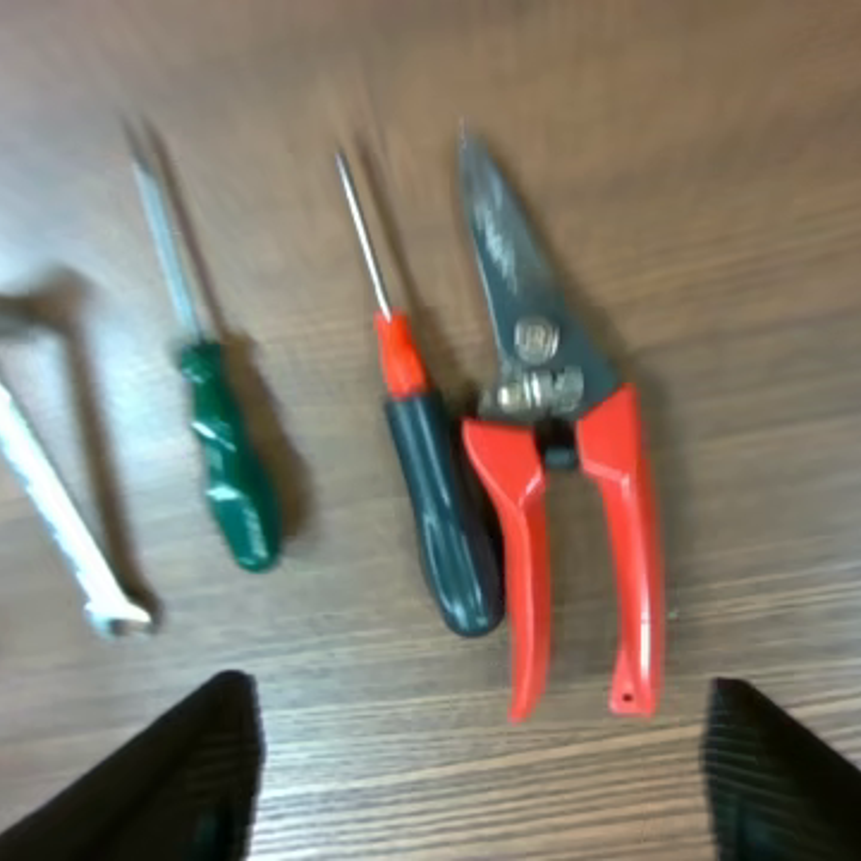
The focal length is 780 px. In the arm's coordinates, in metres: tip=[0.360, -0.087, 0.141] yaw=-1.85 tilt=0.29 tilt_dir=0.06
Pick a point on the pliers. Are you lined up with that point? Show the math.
Pliers: at (560, 419)
Spot straight below the gripper: (530, 465)
Offset right in the picture ≈ 0.010 m
Offset up in the picture ≈ 0.017 m
Picture right, in the arm's axes = (cos(yaw), sin(yaw)) = (cos(-1.85), sin(-1.85)) = (-0.276, -0.961)
Picture up, in the arm's axes = (-sin(yaw), cos(yaw)) = (0.961, -0.276)
Move = offset right · picture right + offset up · picture up = 0.010 · (-0.276, -0.961) + 0.017 · (0.961, -0.276) = (0.014, -0.014) m
New position = tip + move = (0.360, -0.087) + (0.014, -0.014) = (0.374, -0.101) m
Distance to move = √(0.014² + (-0.014)²) = 0.01980 m
Lined up (within 0.02 m)? 0.01980 < 0.02, so yes
